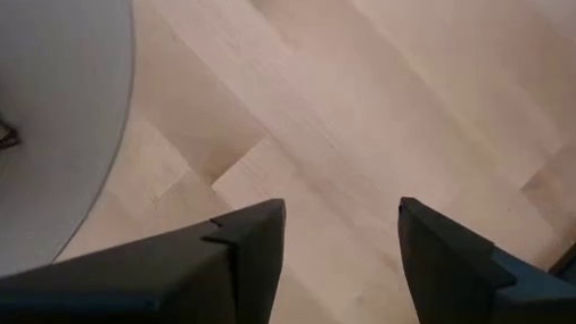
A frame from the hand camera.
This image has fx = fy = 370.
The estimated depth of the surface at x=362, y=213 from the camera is 22.6 cm.
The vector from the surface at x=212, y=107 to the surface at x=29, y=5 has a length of 12.2 cm.
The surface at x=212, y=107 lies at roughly 22.3 cm from the camera.
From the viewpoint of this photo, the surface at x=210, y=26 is 22.2 cm away.
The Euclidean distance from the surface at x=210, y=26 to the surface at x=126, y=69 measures 5.5 cm.
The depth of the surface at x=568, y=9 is 22.7 cm.
